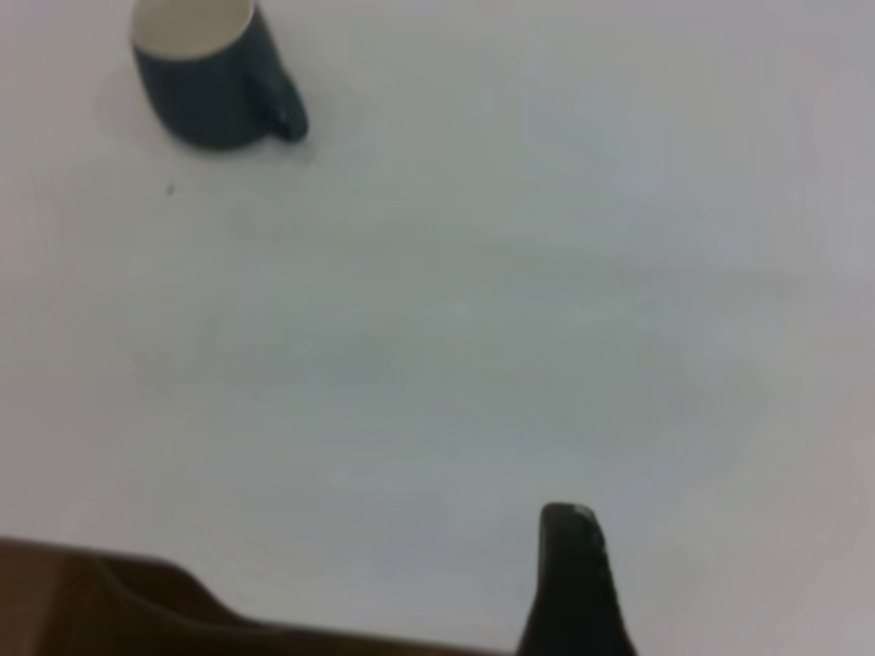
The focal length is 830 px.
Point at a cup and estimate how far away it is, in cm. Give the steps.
Location: (220, 89)
Endpoints: (143, 79), (281, 63)
Apparent size = sqrt((281 - 143)^2 + (79 - 63)^2) = 139 px
Physical size: about 8.9 cm
Distance from the camera = focal length * physical size / apparent size = 830 * 8.9 / 139 = 53.1 cm
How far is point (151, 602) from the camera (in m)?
0.456
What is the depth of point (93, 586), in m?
0.461
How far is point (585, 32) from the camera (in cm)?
62.7
